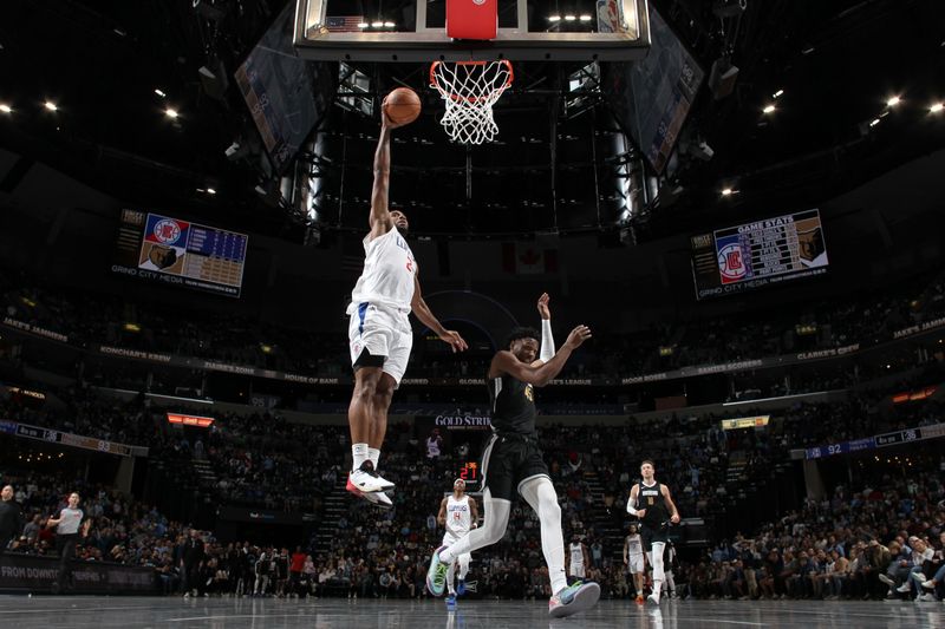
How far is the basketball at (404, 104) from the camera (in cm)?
569.5
